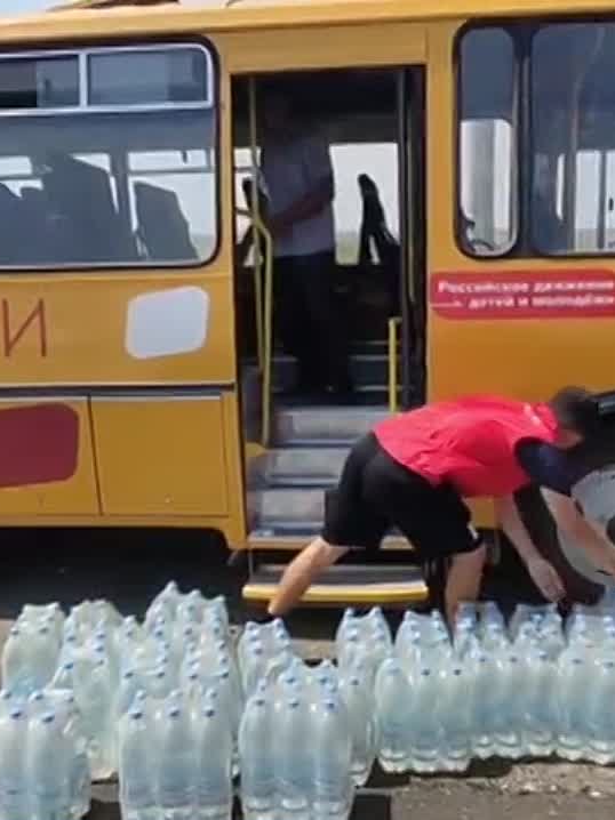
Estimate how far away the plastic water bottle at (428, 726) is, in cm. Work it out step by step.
Edge pixels: (429, 667), (430, 773)
True span ≈ 35.9 cm
Span in pixels = √((430 − 429)² + (773 − 667)²) = 106 px
Focal length ≈ 1220 px
Depth = focal length × true span / span in pixels = 1220 × 35.9 / 106 = 413.2 cm
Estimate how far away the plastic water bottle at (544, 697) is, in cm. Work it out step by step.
Edge pixels: (543, 651), (542, 756)
True span ≈ 36.7 cm
Span in pixels = √((543 − 542)² + (756 − 651)²) = 105 px
Depth = focal length × true span / span in pixels = 1220 × 36.7 / 105 = 426.4 cm
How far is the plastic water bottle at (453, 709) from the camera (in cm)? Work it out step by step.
Edge pixels: (453, 660), (455, 771)
True span ≈ 38.2 cm
Span in pixels = √((455 − 453)² + (771 − 660)²) = 111 px
Depth = focal length × true span / span in pixels = 1220 × 38.2 / 111 = 419.9 cm
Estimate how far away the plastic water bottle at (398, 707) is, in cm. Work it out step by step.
Edge pixels: (393, 656), (396, 773)
True span ≈ 39.9 cm
Span in pixels = √((396 − 393)² + (773 − 656)²) = 117 px
Depth = focal length × true span / span in pixels = 1220 × 39.9 / 117 = 416.1 cm
